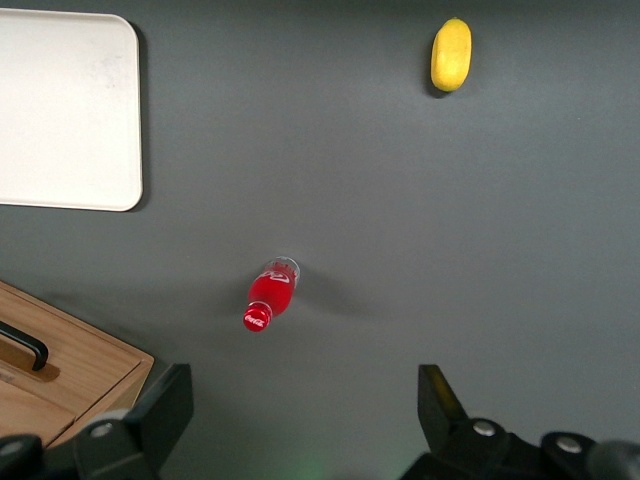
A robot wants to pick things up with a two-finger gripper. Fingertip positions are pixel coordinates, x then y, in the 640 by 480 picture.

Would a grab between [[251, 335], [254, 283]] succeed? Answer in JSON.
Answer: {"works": true}

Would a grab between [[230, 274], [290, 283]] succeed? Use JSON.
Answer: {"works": false, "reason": "misses"}

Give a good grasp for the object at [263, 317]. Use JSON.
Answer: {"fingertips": [[241, 300], [280, 320]]}

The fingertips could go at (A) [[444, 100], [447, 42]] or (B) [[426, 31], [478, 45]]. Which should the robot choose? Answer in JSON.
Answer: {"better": "B", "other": "finger_hits_object"}

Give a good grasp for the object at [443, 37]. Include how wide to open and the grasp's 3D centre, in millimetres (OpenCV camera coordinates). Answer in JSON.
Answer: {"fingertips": [[423, 55], [473, 58]], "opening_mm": 67, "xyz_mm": [166, -248, 515]}

